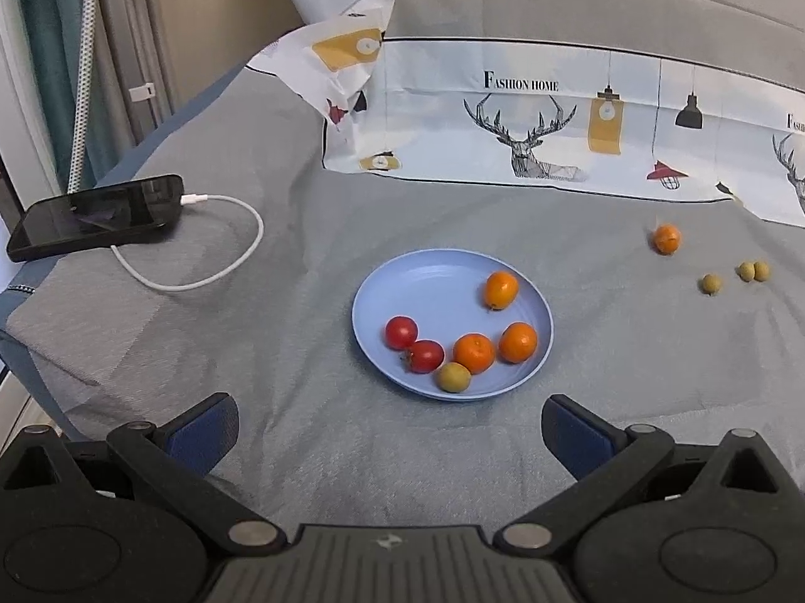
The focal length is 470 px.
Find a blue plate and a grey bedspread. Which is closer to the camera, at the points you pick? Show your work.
Blue plate: at (432, 286), depth ~ 50.1 cm
Grey bedspread: at (335, 445), depth ~ 37.0 cm
Depths: 37.0 < 50.1
Closer: grey bedspread
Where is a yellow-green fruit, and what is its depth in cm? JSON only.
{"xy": [453, 377], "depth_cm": 39.9}
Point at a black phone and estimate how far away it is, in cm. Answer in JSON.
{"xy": [136, 210], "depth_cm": 32.7}
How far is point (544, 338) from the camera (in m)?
0.432
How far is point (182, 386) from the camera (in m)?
0.296
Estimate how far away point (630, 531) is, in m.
0.056
